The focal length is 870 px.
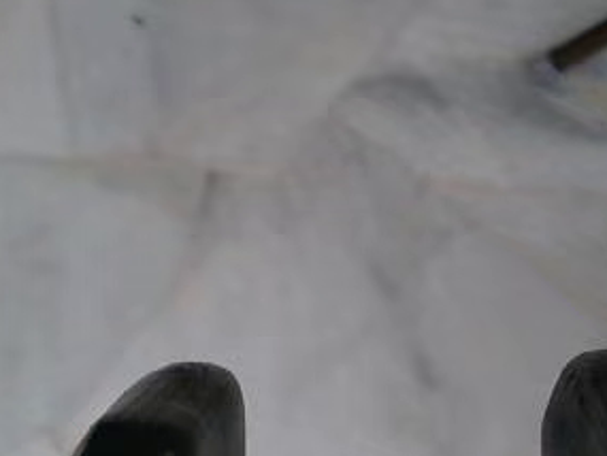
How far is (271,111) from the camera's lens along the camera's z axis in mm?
853

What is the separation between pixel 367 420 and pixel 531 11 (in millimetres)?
410

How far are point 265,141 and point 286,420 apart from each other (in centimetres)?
27.0

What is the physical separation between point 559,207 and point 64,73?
1.706ft

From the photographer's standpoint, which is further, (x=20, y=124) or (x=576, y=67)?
(x=20, y=124)

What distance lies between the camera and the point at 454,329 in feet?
2.348

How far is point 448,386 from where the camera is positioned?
2.300 ft

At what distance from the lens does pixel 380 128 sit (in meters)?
0.816

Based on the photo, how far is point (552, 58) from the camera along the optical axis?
761 mm

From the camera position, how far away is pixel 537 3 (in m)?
0.831

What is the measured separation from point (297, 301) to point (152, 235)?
0.548 ft

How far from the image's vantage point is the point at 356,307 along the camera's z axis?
2.476 ft

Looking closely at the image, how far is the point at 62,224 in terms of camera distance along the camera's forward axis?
0.880m

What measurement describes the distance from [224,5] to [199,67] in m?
0.068

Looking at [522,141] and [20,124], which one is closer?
[522,141]

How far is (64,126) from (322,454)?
43.5 cm

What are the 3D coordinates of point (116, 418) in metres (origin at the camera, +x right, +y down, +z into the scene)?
(-0.018, 0.018, 0.082)

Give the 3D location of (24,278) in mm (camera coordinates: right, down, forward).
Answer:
(-277, 52, 875)

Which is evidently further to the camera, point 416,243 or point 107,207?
point 107,207

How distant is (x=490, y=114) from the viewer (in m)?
0.791

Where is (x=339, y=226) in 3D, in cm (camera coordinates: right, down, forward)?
(3.3, 0.1, 79.1)
